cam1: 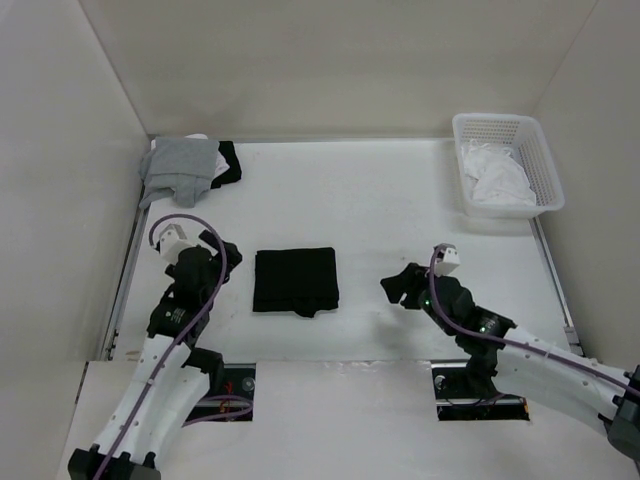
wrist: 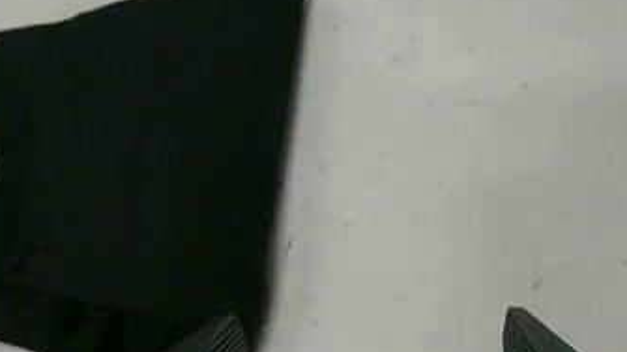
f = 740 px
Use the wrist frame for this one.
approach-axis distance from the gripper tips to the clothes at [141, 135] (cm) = 17.3
